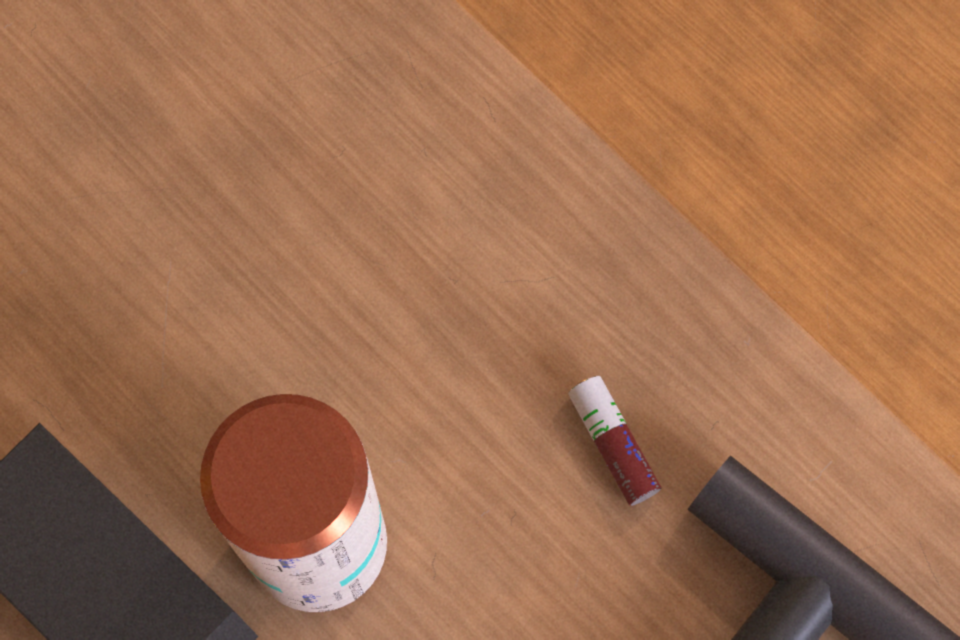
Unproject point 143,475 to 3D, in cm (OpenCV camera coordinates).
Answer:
(-13.0, 6.0, 70.8)

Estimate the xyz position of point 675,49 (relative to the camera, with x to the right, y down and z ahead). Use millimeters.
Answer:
(187, -258, 1745)

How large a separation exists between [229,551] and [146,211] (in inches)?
5.65

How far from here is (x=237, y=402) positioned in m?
0.716

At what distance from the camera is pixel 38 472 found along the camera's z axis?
2.086ft

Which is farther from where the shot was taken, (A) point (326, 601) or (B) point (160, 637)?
(A) point (326, 601)

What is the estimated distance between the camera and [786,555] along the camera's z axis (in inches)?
26.54

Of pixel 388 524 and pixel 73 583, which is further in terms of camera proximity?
pixel 388 524

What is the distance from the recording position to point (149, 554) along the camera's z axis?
2.059 feet

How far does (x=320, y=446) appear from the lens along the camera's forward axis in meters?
0.574

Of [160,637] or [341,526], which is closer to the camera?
[341,526]

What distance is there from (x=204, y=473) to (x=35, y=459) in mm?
93

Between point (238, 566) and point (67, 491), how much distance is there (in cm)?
8.9

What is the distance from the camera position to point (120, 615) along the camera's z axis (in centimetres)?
62.2

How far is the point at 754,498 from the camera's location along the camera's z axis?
2.227 ft

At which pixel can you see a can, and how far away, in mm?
[296,501], 569 mm

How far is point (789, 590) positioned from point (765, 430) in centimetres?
7.0

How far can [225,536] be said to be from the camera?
57.0 centimetres
